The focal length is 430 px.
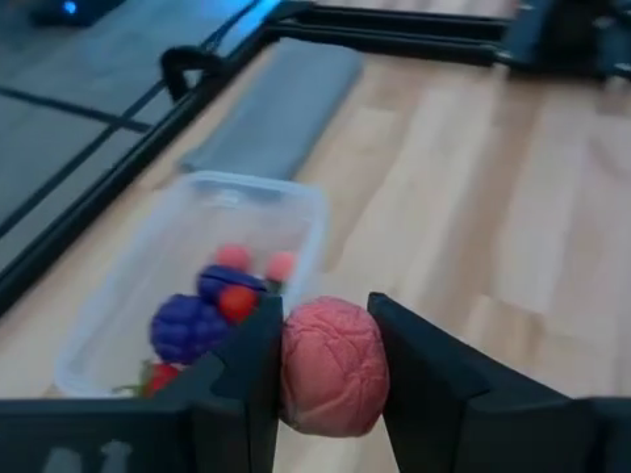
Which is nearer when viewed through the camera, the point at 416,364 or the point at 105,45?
the point at 416,364

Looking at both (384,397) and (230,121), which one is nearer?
(384,397)

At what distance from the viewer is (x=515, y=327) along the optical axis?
0.989 ft

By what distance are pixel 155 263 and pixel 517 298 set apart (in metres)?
0.296

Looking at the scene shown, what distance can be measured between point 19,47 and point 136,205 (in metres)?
3.532

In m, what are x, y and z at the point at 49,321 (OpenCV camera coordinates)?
(-0.232, 0.074, 0.351)

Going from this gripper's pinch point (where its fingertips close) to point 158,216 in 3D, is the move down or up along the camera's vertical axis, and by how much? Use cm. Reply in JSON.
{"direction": "up", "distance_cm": 3.8}

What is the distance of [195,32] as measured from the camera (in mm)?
2697

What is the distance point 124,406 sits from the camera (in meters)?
0.034

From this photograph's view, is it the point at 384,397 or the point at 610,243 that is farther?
the point at 610,243

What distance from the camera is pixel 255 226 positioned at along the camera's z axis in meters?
0.389

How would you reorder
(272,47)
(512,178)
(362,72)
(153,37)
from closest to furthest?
1. (512,178)
2. (362,72)
3. (272,47)
4. (153,37)

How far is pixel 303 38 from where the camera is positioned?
0.584m

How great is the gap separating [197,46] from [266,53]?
9.5 centimetres

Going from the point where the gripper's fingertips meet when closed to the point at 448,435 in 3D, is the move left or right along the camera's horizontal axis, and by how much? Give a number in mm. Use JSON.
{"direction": "right", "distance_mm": 18}

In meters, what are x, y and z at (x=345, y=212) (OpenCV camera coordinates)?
(0.026, -0.022, 0.386)

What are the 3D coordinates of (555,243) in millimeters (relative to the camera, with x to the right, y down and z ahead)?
(184, 6, 340)

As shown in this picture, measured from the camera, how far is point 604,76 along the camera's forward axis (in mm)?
443

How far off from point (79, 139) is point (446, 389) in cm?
244.8

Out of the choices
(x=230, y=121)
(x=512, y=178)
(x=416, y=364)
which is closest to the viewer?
(x=416, y=364)

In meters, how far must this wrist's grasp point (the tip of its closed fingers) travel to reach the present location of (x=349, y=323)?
0.020

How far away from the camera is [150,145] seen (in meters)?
0.469

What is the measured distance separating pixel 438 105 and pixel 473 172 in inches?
4.15

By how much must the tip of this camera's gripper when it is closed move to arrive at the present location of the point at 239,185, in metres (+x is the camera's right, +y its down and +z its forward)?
(-0.058, -0.057, 0.199)

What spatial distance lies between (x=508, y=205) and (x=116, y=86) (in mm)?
2586

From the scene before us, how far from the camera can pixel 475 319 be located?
0.309 m

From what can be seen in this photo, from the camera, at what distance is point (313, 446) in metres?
0.268
